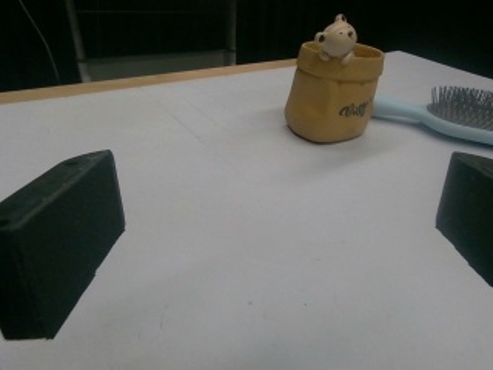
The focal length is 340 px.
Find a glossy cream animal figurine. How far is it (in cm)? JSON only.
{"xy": [336, 39], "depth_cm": 25.4}
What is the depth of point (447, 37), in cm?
81.4
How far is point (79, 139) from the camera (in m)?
0.28
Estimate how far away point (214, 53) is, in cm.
181.1
